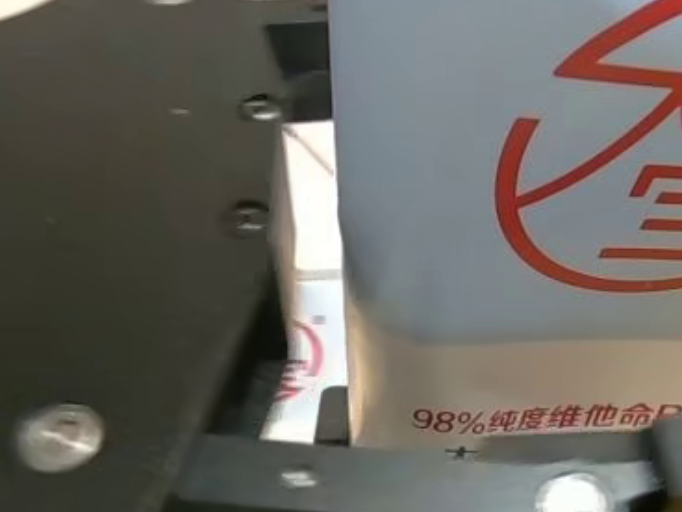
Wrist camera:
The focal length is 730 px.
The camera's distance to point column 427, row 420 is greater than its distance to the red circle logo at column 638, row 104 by 5.3 centimeters.
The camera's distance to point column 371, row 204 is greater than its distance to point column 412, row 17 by 2.2 centimeters.
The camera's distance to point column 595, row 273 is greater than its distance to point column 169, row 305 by 4.4 centimeters.
